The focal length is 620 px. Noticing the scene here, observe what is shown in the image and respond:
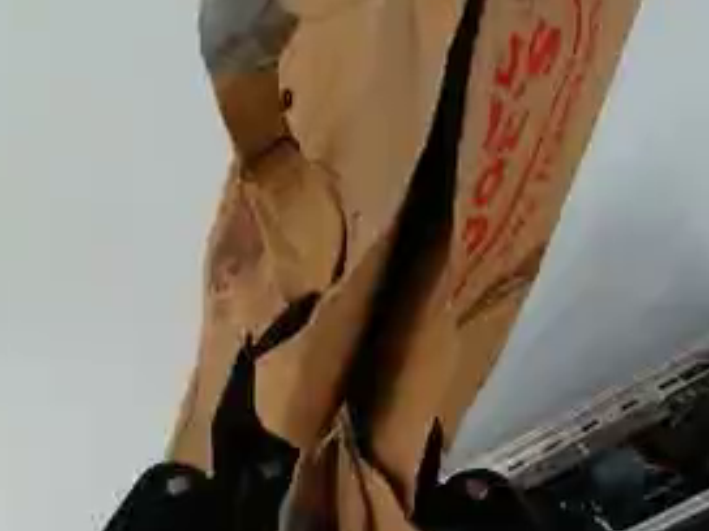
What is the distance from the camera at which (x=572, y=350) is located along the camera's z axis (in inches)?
32.12

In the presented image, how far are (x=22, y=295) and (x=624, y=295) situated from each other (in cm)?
85.4

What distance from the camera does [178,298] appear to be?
2.920ft

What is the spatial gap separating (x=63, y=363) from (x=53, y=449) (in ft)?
0.473

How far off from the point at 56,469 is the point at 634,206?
0.924m

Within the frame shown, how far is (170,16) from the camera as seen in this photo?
82.0cm

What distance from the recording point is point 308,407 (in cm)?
12.6

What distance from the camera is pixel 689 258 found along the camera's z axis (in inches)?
30.50

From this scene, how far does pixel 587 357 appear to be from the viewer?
814 mm

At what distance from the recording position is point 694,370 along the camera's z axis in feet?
2.362

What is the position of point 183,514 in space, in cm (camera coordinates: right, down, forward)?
(-3.3, 4.8, 12.2)

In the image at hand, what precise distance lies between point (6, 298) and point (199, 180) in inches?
14.58

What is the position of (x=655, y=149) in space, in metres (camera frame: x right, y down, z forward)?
(0.361, -0.142, 0.759)

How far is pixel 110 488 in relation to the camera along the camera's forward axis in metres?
0.966

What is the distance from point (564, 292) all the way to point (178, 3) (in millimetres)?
638

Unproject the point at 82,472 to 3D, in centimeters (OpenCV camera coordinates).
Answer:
(-42.5, 32.0, 97.0)

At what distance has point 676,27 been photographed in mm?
731
